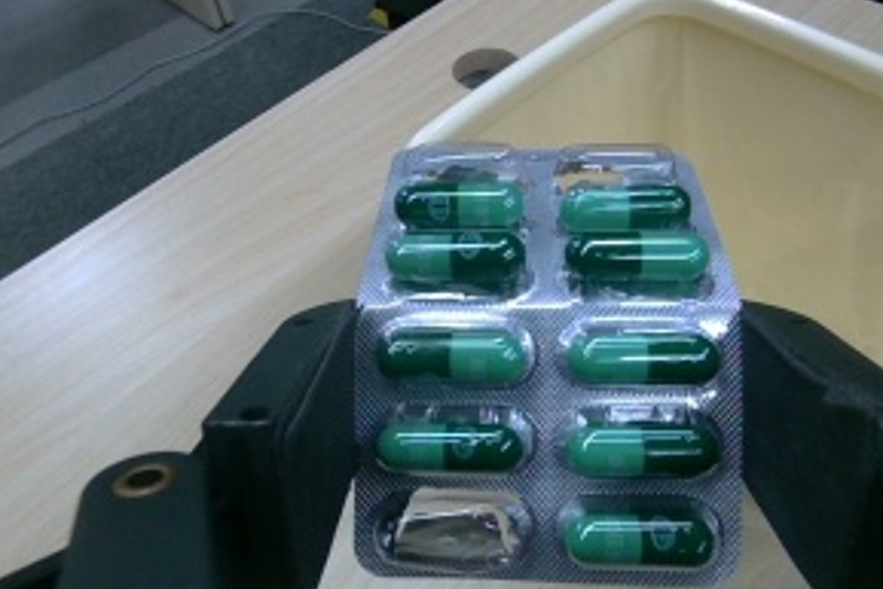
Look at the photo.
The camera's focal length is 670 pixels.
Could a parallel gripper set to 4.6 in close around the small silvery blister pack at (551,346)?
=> Yep
